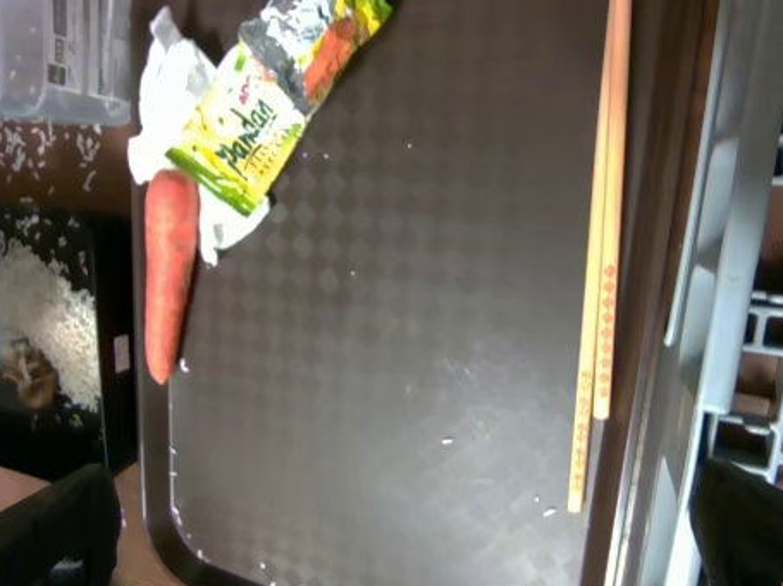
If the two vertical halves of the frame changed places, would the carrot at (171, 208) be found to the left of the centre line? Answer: no
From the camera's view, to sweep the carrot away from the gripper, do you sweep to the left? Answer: yes
